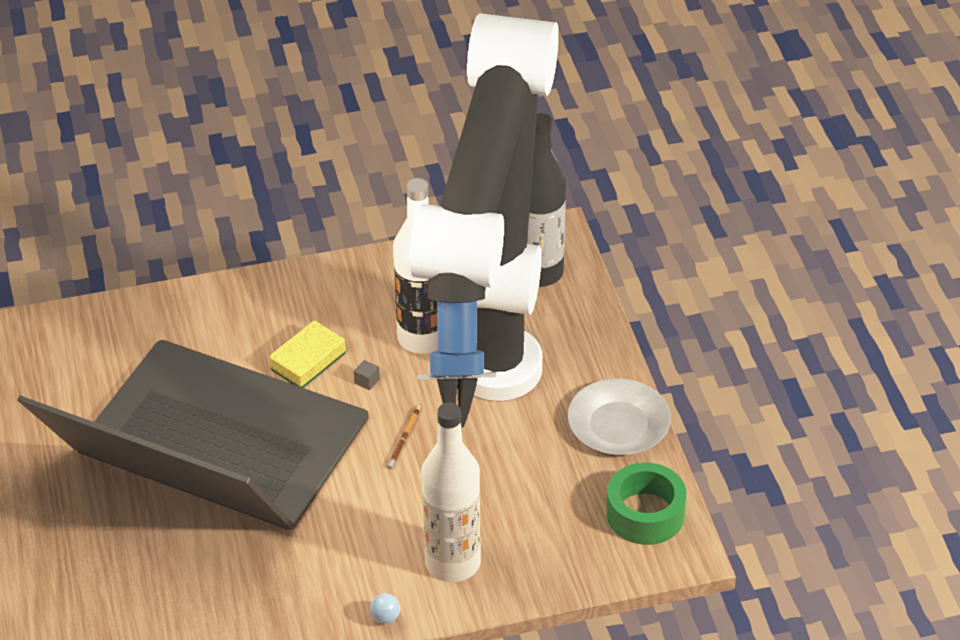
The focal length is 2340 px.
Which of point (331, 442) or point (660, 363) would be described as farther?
point (660, 363)

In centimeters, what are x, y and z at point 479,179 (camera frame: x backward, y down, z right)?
(-308.4, -18.5, -0.1)

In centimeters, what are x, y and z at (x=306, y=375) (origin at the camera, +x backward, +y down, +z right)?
(-341.9, 8.1, -25.3)

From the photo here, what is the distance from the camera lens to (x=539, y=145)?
3404mm

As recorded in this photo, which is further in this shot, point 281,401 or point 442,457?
point 281,401

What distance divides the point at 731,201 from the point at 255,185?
94.0 cm

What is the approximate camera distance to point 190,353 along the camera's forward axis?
3.46 metres

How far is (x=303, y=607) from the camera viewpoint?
3.15 metres

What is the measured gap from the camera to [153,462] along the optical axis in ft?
10.40

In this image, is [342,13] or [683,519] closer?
[683,519]

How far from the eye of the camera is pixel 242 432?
3.35m

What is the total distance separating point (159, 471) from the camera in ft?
10.57

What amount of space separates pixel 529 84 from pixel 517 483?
569 millimetres

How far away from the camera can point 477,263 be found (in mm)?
3050

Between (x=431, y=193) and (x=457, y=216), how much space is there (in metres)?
1.56

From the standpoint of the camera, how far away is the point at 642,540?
321.2cm

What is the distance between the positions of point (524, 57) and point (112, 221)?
5.438 feet
